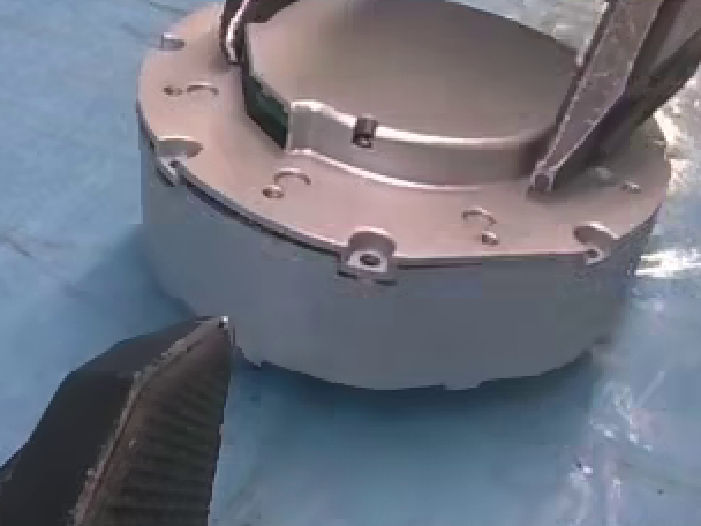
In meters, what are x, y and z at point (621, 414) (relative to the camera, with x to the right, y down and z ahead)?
(0.048, 0.027, 0.157)

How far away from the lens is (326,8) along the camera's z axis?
6.87 inches

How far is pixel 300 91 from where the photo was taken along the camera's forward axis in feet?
0.485

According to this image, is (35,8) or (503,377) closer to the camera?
(503,377)

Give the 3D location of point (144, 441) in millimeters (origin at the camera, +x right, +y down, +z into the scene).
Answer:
(-17, 15, 77)

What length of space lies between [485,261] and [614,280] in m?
0.029

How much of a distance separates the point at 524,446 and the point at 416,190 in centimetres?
4.6

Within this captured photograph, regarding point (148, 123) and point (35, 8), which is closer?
point (148, 123)

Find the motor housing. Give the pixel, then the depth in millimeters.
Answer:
[365, 273], 129 millimeters

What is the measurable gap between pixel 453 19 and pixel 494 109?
35 mm

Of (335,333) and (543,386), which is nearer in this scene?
(335,333)

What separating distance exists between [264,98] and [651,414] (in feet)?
0.283

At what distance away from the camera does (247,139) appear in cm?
14.7

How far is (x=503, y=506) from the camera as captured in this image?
13.8cm

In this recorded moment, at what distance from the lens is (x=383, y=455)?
0.471ft

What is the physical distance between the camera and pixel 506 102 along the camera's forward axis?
15.4 centimetres

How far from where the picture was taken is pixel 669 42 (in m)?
0.142

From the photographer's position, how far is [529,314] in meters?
0.139
